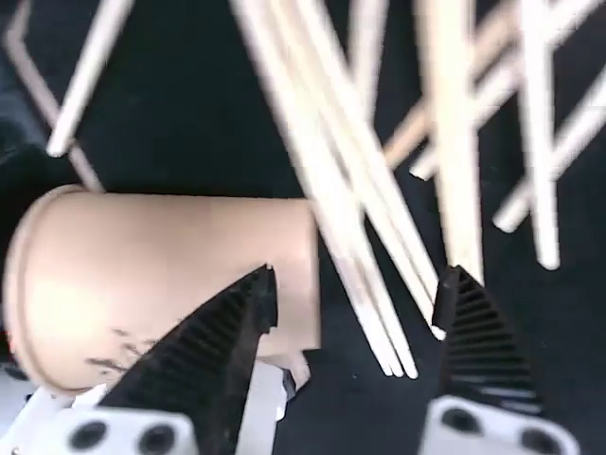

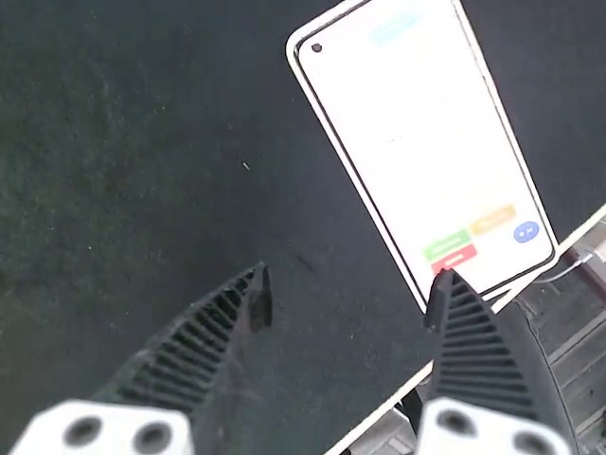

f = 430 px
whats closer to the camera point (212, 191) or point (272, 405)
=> point (212, 191)
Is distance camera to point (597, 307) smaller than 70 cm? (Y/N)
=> N
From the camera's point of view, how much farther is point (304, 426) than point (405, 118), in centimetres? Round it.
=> 6 cm
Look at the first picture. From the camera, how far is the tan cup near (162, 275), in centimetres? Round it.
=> 13 cm
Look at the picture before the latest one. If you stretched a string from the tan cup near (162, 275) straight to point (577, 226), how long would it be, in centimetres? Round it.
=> 15 cm
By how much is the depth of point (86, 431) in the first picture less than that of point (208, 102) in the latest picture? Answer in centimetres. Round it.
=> 13 cm
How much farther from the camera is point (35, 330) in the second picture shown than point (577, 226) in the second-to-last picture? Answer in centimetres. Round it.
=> 7 cm
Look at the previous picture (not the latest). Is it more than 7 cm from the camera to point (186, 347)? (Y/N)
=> Y
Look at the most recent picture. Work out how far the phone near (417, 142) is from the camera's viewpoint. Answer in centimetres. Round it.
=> 21 cm
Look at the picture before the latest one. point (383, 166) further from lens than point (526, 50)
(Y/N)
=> Y
